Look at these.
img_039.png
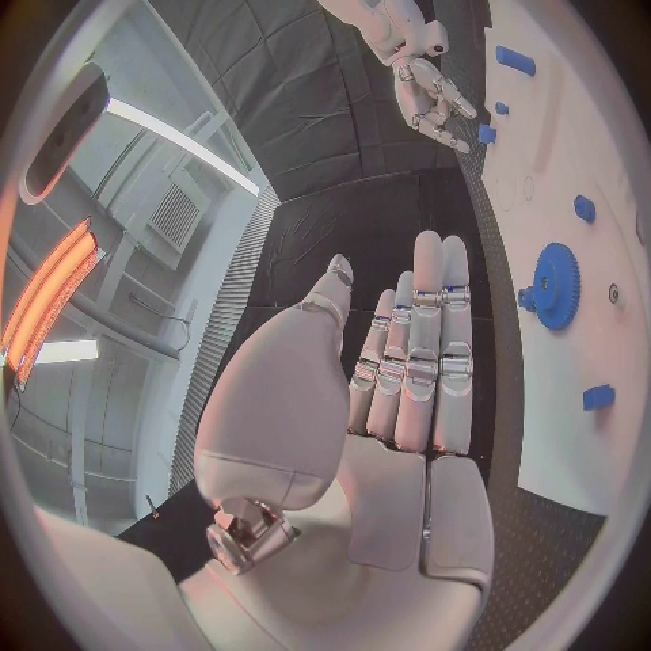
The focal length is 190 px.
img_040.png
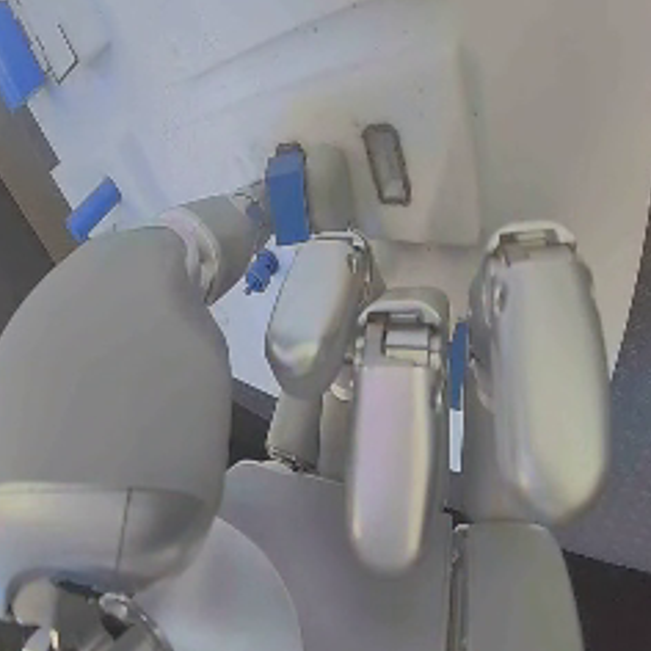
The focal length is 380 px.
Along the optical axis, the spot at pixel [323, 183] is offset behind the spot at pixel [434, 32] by 3.1 centimetres.
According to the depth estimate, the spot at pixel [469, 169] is 10.3 centimetres from the camera.
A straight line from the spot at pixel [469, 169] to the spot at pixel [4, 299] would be 109.4 centimetres long.
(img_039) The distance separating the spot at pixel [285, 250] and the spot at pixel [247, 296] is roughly 36.2 centimetres.
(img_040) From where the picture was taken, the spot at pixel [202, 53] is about 11.9 centimetres away.
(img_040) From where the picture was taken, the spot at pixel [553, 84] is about 8.0 centimetres away.
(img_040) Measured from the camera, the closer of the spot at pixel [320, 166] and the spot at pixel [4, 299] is the spot at pixel [320, 166].
